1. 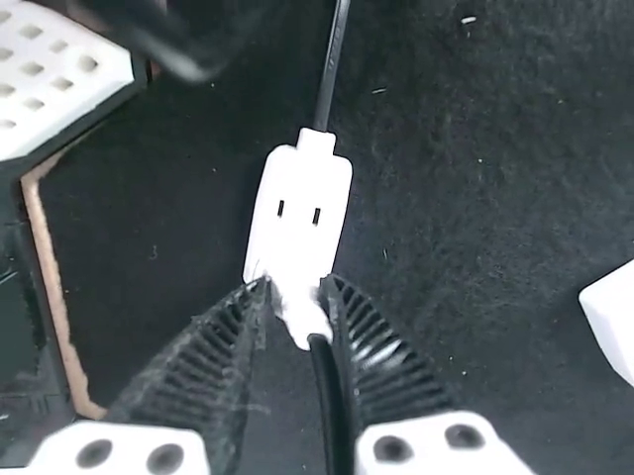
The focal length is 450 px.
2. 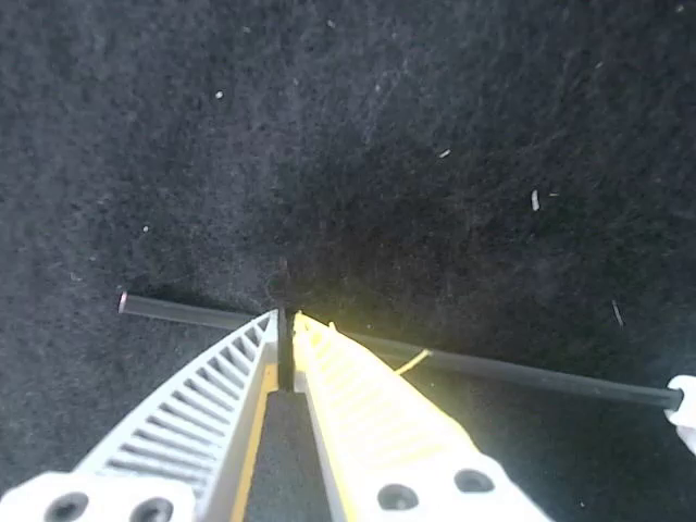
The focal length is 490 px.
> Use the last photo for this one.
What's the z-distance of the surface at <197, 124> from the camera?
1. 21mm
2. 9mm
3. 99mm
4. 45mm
3.
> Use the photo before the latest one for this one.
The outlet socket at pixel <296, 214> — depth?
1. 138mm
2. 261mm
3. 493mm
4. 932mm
1.
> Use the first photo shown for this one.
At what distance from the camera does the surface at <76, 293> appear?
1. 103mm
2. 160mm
2.
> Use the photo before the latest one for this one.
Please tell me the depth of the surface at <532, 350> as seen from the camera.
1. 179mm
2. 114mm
1.
